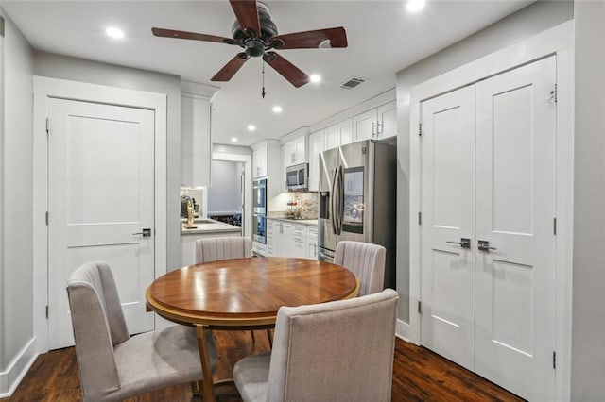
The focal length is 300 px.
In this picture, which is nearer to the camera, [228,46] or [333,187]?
[228,46]

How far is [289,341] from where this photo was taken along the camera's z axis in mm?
881

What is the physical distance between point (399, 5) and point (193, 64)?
1.74 meters

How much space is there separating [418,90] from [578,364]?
2.18m

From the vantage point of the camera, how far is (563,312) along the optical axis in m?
1.71

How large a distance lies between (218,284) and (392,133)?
98.2 inches

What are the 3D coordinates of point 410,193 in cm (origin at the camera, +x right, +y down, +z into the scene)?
(96, -6, 269)

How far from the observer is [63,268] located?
254 centimetres

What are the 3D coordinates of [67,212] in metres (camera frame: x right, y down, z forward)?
(-1.96, 0.10, 2.55)

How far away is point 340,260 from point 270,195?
361 centimetres

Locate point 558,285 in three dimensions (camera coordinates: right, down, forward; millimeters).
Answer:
(1459, 483, 1740)

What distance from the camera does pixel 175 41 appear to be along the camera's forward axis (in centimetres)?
226

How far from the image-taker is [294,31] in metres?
2.12

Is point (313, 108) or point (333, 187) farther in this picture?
point (313, 108)

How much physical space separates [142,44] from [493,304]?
10.3ft

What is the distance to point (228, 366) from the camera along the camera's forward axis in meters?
2.30

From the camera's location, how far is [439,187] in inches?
96.7

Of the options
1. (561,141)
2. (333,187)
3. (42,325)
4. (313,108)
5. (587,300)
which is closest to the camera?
(587,300)

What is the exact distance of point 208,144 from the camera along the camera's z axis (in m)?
3.24

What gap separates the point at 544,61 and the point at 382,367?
1.95 m

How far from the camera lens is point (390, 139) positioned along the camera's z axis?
3352 mm

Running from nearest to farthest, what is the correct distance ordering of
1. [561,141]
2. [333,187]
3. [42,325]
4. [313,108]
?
[561,141], [42,325], [333,187], [313,108]

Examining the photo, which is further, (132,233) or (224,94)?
(224,94)
